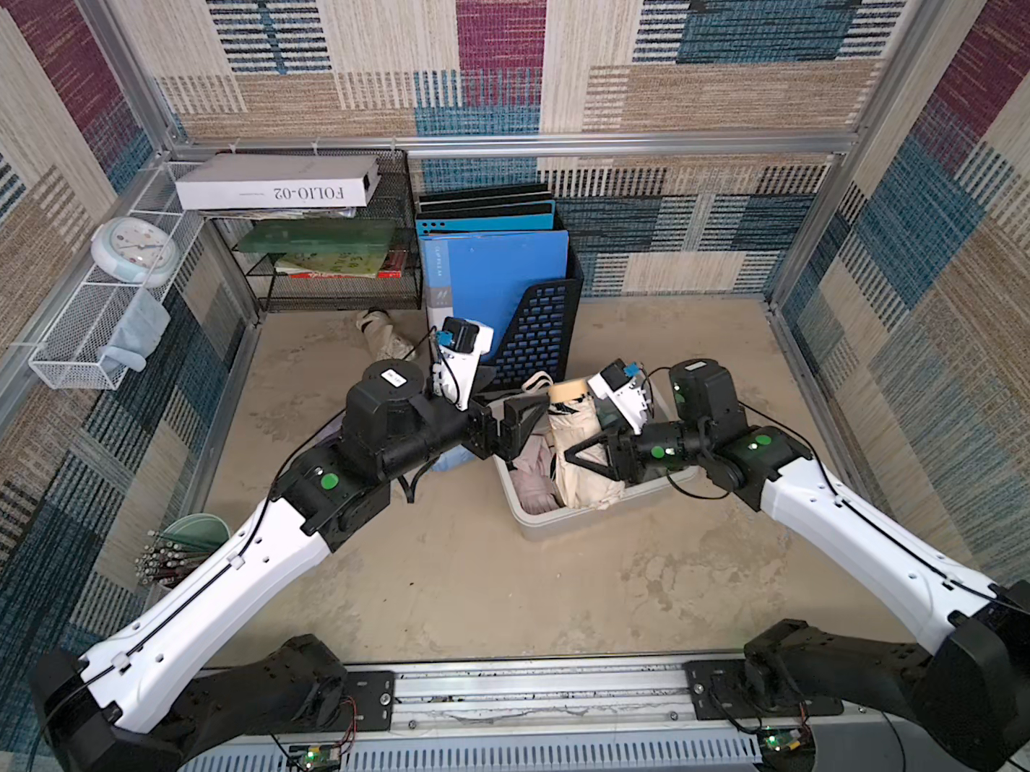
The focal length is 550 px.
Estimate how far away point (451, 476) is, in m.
0.961
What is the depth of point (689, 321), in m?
1.212
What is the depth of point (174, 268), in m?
0.800
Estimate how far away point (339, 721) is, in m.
0.733
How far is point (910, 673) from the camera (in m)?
0.475
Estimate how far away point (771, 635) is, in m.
0.678
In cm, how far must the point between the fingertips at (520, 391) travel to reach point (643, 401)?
16.1
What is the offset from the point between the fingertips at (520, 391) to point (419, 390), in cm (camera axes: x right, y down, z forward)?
-9.9, -1.2, -17.1
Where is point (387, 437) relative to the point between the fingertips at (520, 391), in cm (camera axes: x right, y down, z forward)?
-13.0, 3.3, -15.6
